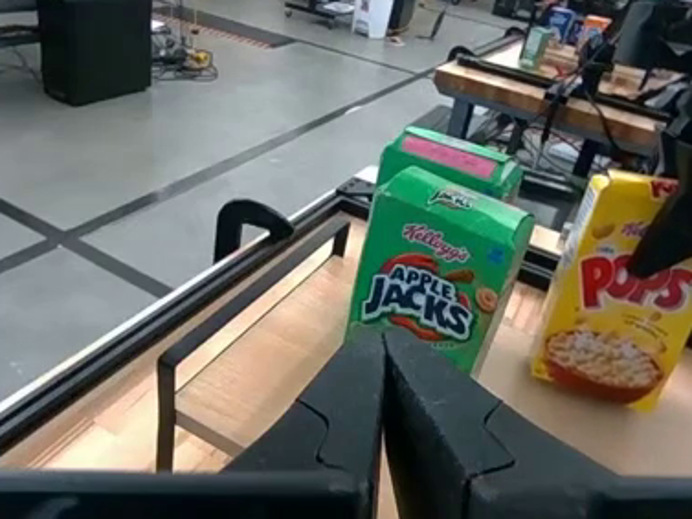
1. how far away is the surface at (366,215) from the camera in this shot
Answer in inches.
33.4 in
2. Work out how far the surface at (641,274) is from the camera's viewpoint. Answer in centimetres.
33.2 cm
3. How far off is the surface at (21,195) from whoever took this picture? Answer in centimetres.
253.8 cm
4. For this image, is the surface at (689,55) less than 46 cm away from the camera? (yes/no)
Yes
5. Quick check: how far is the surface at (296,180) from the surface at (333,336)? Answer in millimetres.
2808 mm
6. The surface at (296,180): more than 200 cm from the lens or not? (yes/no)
Yes
